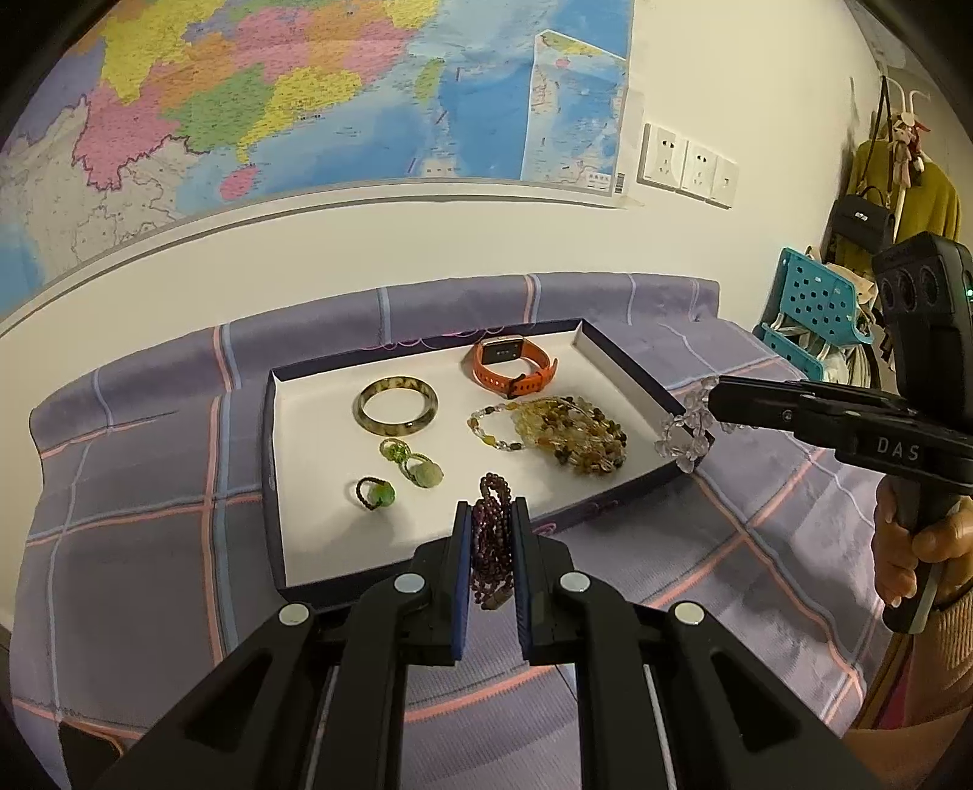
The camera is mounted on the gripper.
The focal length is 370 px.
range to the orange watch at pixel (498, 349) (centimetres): 32.9
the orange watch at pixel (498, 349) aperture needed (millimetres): 69
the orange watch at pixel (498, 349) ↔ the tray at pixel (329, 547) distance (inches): 8.6
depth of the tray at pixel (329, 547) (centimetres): 19.1
